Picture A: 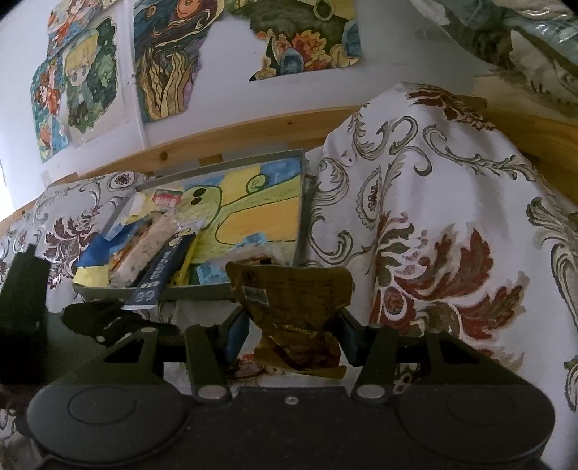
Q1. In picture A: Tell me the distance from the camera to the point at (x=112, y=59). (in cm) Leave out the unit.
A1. 45.9

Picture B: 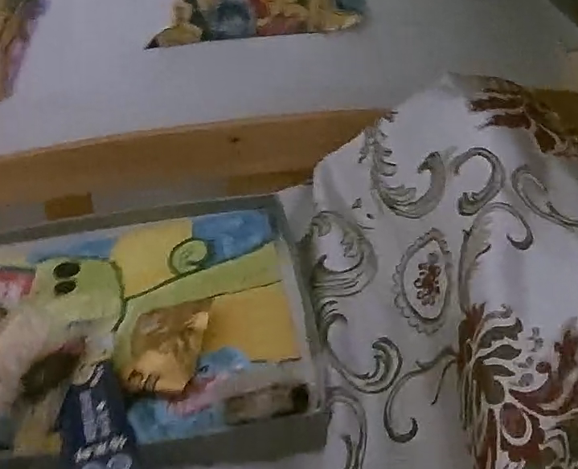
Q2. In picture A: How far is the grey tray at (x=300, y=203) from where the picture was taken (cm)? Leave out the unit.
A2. 31.8

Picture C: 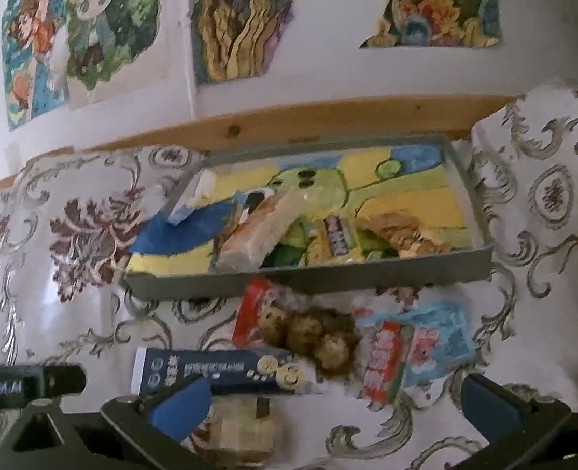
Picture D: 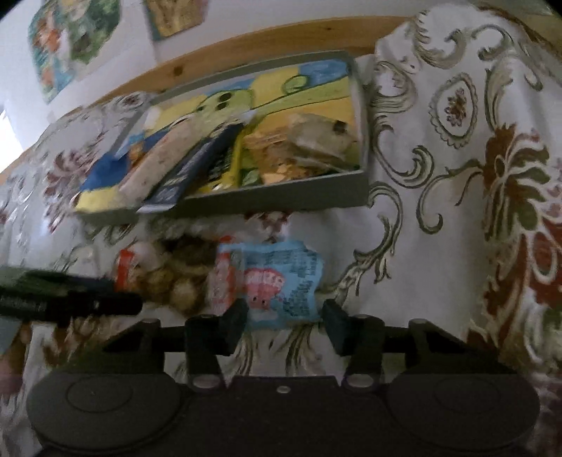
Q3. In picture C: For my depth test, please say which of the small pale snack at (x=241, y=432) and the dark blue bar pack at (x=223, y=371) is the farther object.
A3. dark blue bar pack

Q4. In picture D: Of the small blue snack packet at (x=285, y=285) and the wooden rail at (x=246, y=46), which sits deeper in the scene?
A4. wooden rail

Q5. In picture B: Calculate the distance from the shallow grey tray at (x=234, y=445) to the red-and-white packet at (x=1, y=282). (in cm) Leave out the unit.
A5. 25.9

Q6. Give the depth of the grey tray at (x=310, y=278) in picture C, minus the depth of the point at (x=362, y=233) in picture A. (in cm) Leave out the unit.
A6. 5.4

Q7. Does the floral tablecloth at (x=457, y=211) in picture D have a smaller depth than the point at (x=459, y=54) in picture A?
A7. Yes.

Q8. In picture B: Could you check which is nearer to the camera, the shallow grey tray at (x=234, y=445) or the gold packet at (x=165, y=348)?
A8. shallow grey tray

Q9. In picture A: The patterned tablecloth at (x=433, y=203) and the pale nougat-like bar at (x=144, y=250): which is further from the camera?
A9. pale nougat-like bar

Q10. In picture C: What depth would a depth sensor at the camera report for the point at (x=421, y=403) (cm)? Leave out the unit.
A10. 24.3

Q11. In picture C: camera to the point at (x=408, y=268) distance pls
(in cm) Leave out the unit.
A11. 31.2

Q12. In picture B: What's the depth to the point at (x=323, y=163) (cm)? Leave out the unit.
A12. 54.3

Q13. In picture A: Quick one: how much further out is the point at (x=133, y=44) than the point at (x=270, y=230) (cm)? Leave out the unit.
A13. 10.5

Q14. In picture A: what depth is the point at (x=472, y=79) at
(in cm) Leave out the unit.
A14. 39.4

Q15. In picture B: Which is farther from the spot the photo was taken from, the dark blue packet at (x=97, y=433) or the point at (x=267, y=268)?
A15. point at (x=267, y=268)

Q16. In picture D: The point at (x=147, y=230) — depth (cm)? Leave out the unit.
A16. 24.7

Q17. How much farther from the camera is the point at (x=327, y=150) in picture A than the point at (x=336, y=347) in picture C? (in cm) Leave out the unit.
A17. 9.4

